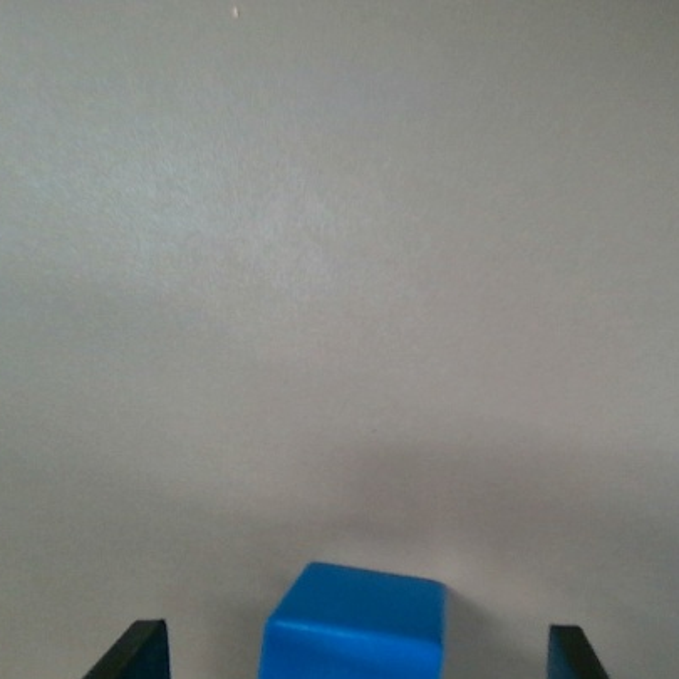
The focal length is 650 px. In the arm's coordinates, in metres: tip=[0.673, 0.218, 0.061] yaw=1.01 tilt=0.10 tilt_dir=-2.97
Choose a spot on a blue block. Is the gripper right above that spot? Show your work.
Blue block: pixel (349, 671)
Where the gripper would land: (373, 615)
Error right in the picture ≈ -0.006 m
Error up in the picture ≈ -0.012 m
Picture right, in the arm's axes = (cos(yaw), sin(yaw)) = (cos(1.01), sin(1.01)) = (0.532, 0.847)
Picture up, in the arm's axes = (-sin(yaw), cos(yaw)) = (-0.847, 0.532)
Move = error right × picture right + error up × picture up = -0.006 × (0.532, 0.847) + (-0.012) × (-0.847, 0.532) = (0.007, -0.011) m
New position = tip + move = (0.673, 0.218) + (0.007, -0.011) = (0.680, 0.207) m
Distance to move = √(0.007² + (-0.011)²) = 0.013 m
Lined up (within 0.02 m)? 0.013 < 0.02, so yes
